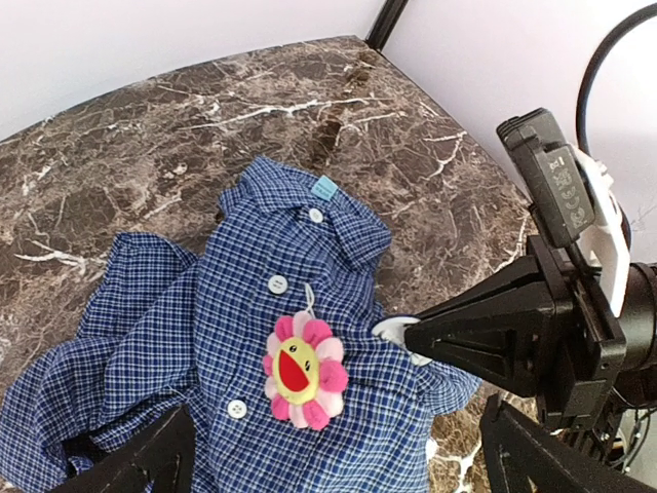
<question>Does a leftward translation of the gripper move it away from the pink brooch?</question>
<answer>no</answer>
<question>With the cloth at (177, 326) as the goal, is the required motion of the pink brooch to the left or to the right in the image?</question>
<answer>left</answer>
